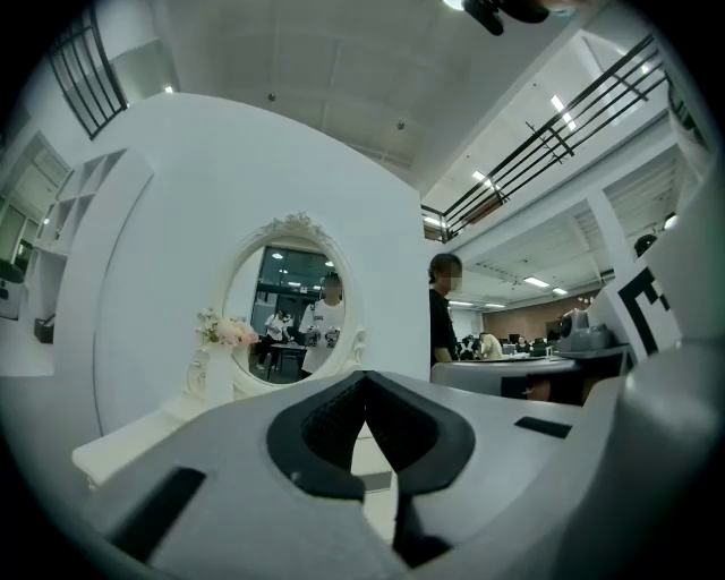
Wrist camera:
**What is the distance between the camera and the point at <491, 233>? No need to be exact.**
207 centimeters

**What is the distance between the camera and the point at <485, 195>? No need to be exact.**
254 centimeters

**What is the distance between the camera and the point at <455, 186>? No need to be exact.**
424 centimeters

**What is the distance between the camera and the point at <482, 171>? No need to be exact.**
358 centimeters

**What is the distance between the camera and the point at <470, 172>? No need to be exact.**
372 centimeters

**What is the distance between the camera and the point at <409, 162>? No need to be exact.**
424 centimeters

